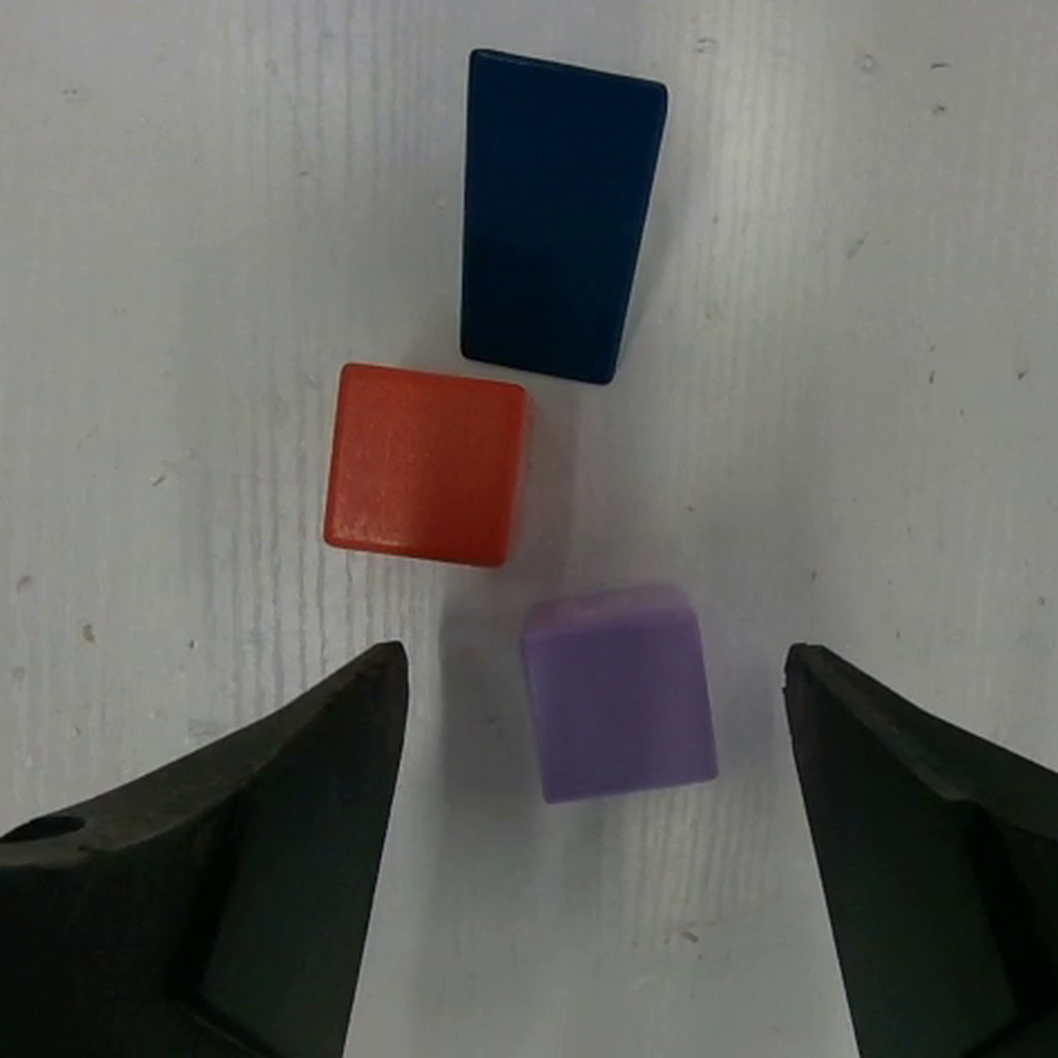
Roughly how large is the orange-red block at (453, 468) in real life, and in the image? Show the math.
Actual span ≈ 2.9 cm
Edges: (333, 453), (521, 477)
Span in pixels = √((521 - 333)² + (477 - 453)²) = 190 px
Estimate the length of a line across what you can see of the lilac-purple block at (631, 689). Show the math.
Actual span ≈ 2.8 cm
Edges: (532, 704), (707, 679)
Span in pixels = √((707 - 532)² + (704 - 679)²) = 177 px
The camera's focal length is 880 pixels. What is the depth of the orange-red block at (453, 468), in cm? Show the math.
Depth = focal length · actual span / span in pixels = 880 · 2.9 / 190 = 13.4 cm
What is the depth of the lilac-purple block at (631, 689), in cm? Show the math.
Depth = focal length · actual span / span in pixels = 880 · 2.8 / 177 = 13.9 cm
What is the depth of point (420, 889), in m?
0.17
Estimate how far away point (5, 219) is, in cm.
15.6
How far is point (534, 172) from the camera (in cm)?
13.5
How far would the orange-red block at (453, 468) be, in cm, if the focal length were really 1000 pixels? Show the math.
Depth = focal length · actual span / span in pixels = 1000 · 2.9 / 190 = 15.3 cm
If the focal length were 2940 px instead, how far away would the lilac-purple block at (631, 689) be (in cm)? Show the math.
Depth = focal length · actual span / span in pixels = 2940 · 2.8 / 177 = 46.5 cm
